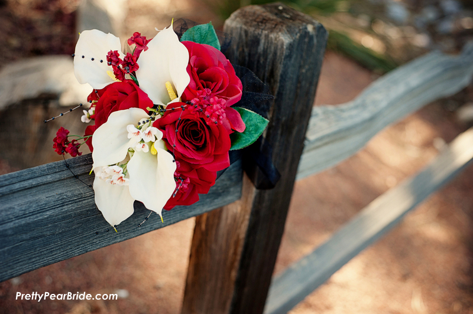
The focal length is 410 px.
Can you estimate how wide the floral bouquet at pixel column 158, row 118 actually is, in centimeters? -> 21.9 centimeters
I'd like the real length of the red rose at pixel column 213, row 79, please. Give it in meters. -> 0.127 meters
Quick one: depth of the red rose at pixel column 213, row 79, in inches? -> 19.5 inches
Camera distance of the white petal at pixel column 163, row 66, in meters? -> 0.483 meters
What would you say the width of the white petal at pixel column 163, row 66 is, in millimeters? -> 57 millimeters
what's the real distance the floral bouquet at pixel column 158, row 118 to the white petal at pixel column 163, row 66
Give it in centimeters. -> 6.3 centimeters
